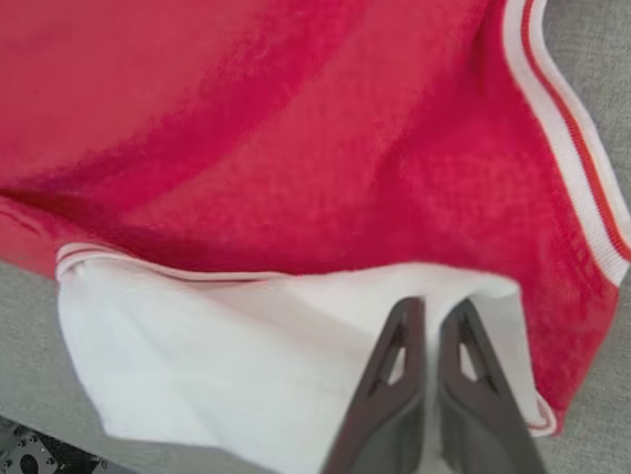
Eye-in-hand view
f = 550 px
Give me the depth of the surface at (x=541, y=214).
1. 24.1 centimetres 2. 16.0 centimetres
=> 2
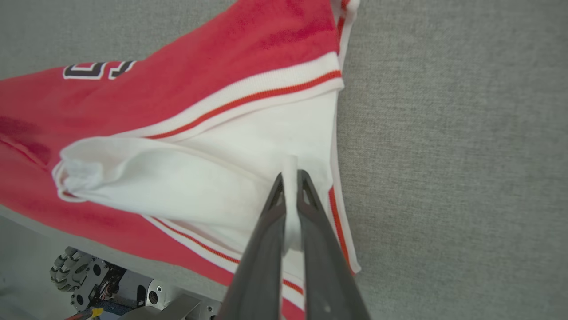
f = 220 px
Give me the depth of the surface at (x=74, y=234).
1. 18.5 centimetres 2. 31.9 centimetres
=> 1
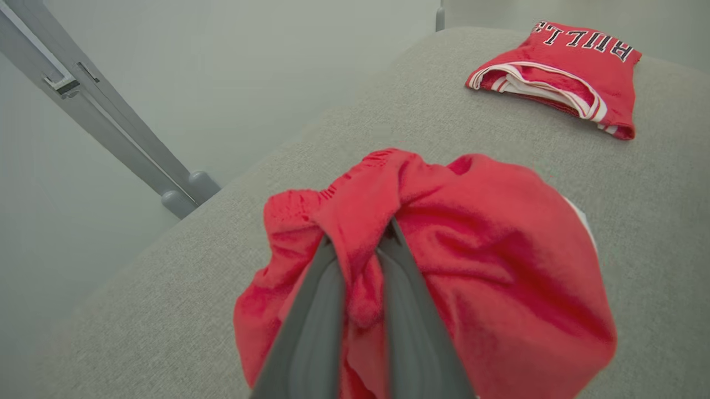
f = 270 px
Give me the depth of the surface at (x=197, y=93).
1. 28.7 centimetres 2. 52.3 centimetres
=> 2
